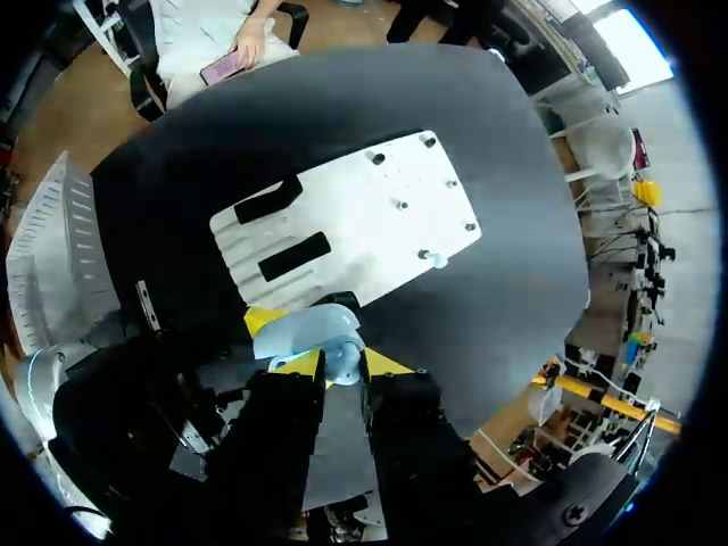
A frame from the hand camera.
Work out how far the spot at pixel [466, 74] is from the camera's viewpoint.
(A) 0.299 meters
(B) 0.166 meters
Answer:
A
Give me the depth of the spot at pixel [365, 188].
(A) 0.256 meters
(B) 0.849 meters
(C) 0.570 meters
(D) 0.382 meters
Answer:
A
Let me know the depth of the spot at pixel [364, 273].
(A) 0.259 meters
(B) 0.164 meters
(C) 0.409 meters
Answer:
A
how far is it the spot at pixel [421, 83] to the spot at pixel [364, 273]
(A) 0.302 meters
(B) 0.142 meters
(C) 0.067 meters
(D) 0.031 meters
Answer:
A
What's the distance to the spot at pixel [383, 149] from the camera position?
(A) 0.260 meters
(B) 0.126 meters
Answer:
A
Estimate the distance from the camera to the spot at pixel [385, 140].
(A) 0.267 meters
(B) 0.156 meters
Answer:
A
